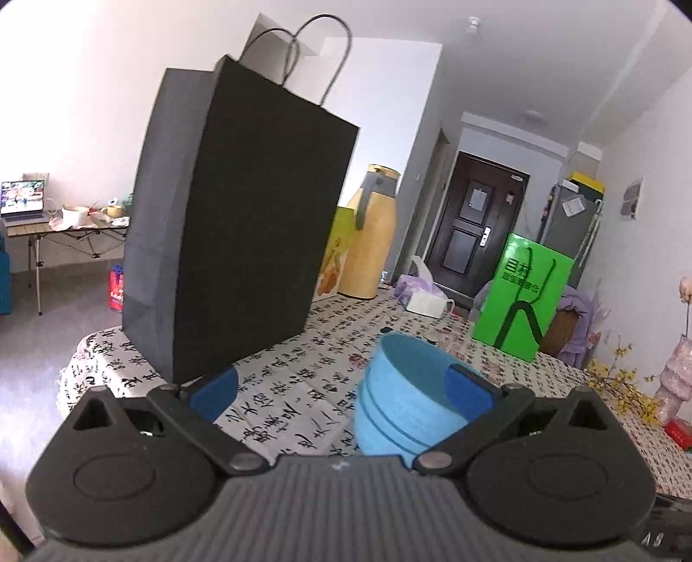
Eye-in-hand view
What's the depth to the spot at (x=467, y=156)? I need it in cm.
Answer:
470.0
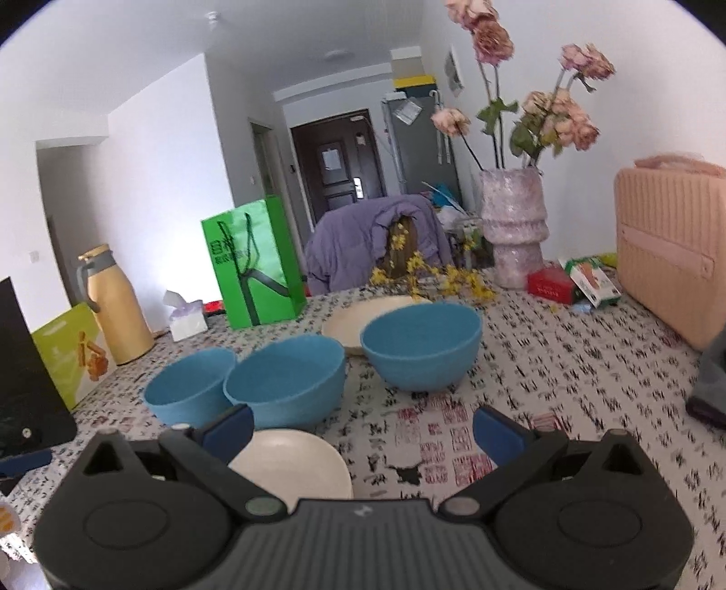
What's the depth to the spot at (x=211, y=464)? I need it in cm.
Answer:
6.7
